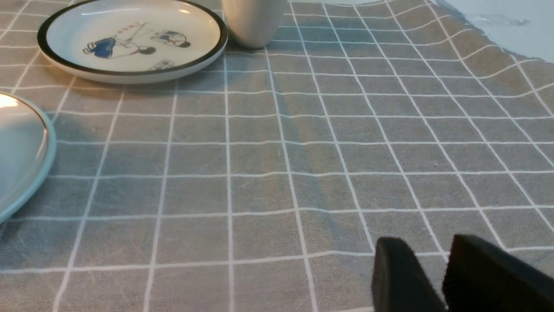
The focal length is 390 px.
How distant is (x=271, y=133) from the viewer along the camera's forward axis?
345mm

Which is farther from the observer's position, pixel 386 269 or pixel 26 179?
pixel 26 179

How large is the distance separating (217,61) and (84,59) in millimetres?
131

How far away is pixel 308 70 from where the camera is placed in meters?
0.431

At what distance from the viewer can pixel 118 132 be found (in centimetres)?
32.6

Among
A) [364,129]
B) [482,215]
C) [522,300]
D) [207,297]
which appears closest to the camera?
[522,300]

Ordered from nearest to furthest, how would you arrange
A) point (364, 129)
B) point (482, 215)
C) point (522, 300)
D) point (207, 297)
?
point (522, 300)
point (207, 297)
point (482, 215)
point (364, 129)

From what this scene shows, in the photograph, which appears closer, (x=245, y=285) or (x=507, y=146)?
(x=245, y=285)

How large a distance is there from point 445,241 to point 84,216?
246 millimetres

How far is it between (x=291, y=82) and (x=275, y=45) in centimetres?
8.0

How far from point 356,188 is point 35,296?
0.220m

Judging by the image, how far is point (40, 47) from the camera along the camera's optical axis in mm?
371

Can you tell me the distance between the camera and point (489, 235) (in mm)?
283

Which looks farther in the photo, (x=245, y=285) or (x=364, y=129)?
(x=364, y=129)

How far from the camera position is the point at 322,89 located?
40.6cm

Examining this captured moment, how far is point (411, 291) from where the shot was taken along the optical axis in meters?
0.086

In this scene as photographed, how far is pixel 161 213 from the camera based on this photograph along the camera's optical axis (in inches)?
10.62

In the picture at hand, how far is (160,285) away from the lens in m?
0.232

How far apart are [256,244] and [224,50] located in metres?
0.263

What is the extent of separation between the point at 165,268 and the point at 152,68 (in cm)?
22.7

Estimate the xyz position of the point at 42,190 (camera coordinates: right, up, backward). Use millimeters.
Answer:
(-169, -19, -274)

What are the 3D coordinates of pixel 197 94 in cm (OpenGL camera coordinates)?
(-8.4, 6.6, -37.7)

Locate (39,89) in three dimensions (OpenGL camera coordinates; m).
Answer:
(-0.222, 0.067, -0.358)
